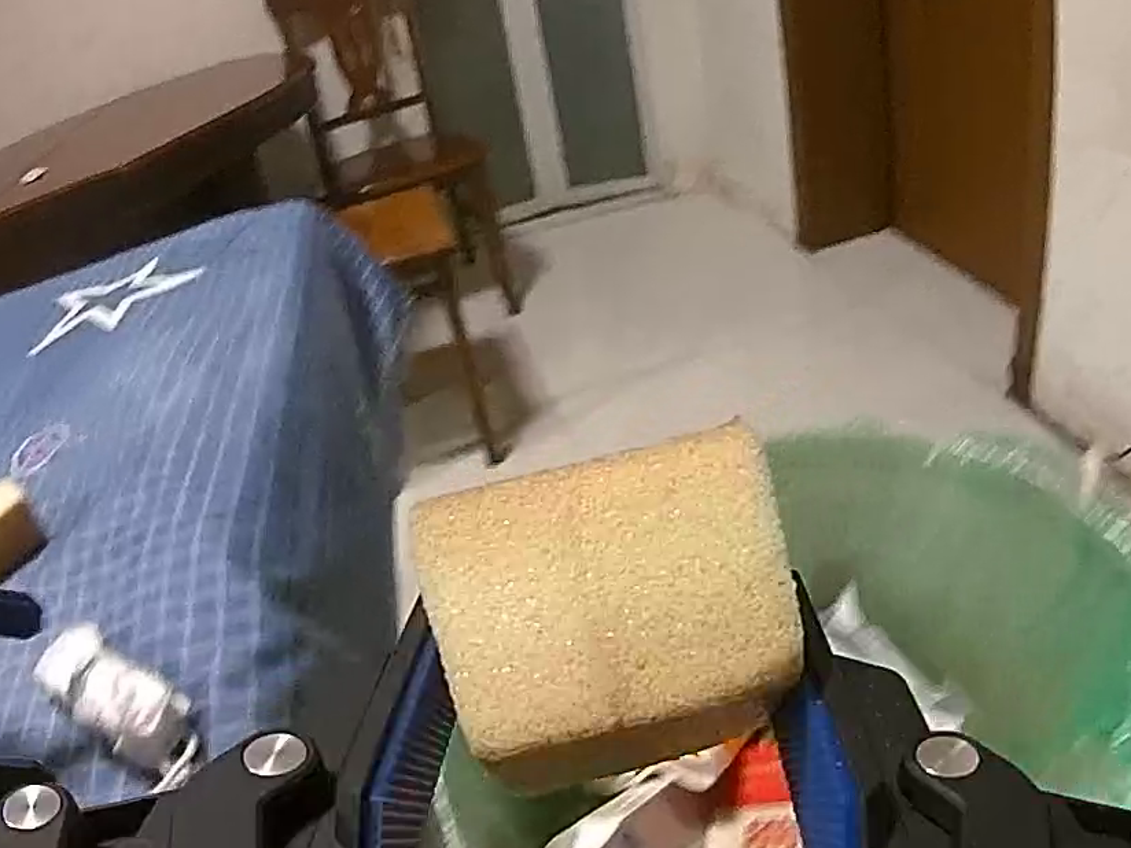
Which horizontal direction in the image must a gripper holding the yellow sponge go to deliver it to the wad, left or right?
left
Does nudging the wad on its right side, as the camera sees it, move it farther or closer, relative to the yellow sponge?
farther
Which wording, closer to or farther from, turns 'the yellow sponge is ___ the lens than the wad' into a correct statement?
closer to
